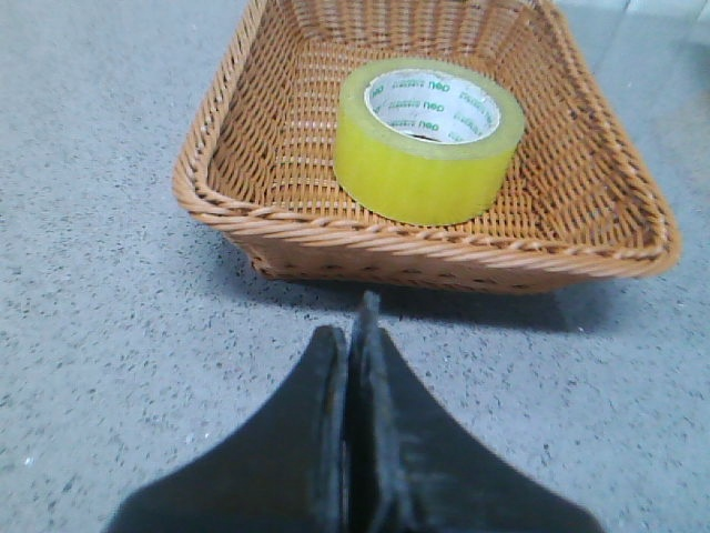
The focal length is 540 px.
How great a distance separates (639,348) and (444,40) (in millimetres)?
319

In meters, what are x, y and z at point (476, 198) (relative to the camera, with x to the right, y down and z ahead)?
(0.069, -0.025, 0.313)

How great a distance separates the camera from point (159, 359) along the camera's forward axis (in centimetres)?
25.4

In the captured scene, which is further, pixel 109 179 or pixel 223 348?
pixel 109 179

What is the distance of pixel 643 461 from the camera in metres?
0.244

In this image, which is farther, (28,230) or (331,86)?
(331,86)

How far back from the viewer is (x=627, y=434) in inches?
9.96

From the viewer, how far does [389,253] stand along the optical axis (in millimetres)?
237

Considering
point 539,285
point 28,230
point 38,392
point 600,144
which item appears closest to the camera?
point 38,392

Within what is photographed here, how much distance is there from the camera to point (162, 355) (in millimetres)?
255

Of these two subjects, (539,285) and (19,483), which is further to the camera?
(539,285)

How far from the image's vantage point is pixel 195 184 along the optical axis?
0.788 ft

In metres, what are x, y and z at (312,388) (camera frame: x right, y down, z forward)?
(-0.007, 0.024, 0.089)

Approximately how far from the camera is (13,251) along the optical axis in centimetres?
29.1

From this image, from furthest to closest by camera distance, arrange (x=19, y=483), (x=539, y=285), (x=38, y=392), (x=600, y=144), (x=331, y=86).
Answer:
(x=331, y=86) → (x=600, y=144) → (x=539, y=285) → (x=38, y=392) → (x=19, y=483)

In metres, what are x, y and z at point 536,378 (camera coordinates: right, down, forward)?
(0.089, 0.067, 0.270)

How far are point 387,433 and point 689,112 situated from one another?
0.534 m

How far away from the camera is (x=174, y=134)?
0.382 meters

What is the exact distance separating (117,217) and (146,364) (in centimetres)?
10.6

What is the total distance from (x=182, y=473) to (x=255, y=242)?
0.186 metres

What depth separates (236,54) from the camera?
0.337 metres

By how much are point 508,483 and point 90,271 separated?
0.892 ft

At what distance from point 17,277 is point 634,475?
1.009ft
